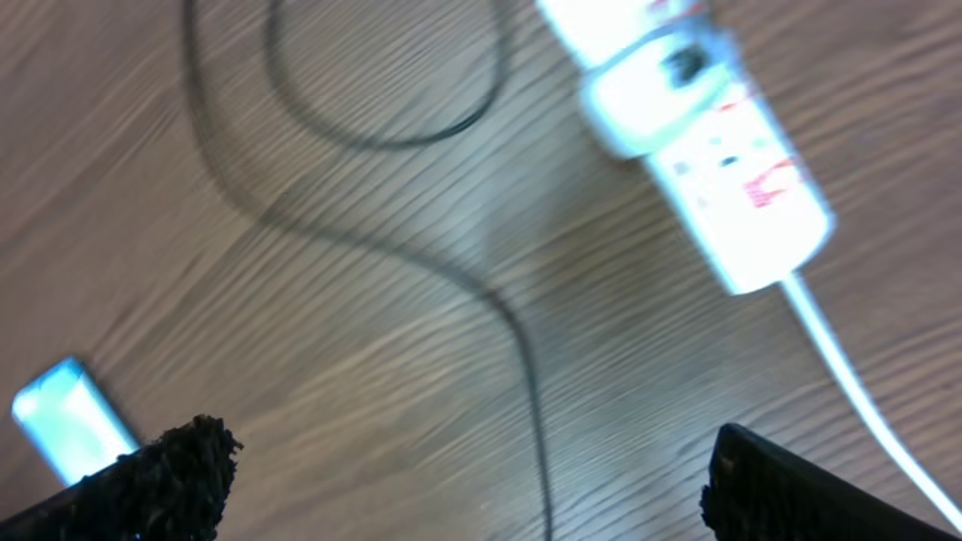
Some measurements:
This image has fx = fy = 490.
1. Ignoring left-right and up-down, how far ahead of the fingers along the gripper's axis is the phone? Answer in a sentence.
It's 21.7 centimetres.
2. Does the end effector need a leftward or rightward shift to align with the phone? Answer in a sentence.
That's left.
